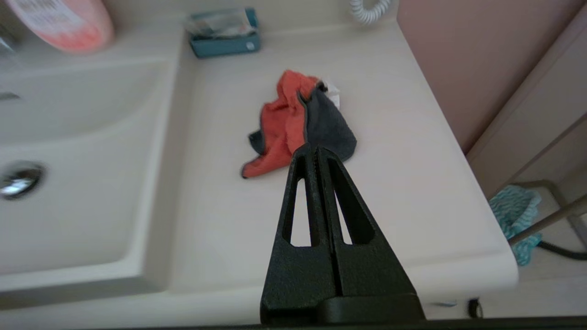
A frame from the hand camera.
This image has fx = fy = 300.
If you measured straight from the point at column 13, row 189 to the towel at column 298, row 121 with a ruler, what would you get?
a) 483 mm
b) 211 mm
c) 319 mm
d) 731 mm
-> a) 483 mm
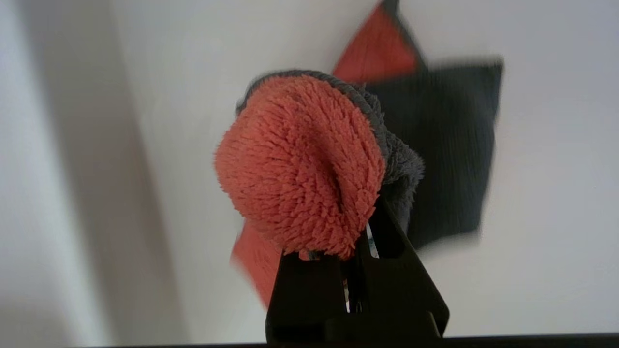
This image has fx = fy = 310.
If you measured straight from the point at column 76, row 36 to the point at column 233, row 285 with a ruler, what would you get?
a) 168 mm
b) 88 mm
-> a) 168 mm
